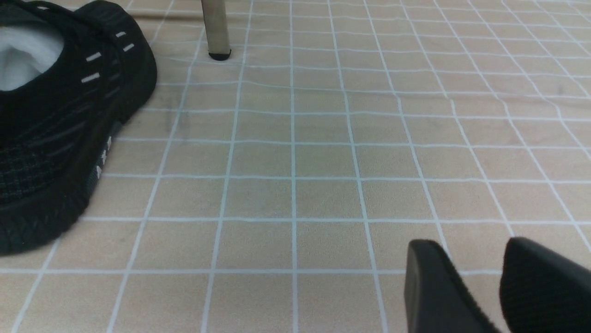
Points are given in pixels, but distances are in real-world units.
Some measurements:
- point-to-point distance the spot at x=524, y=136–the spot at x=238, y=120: 25.1 centimeters
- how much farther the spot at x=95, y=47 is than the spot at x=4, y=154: 7.7 centimeters
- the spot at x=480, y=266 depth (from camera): 26.5 centimeters
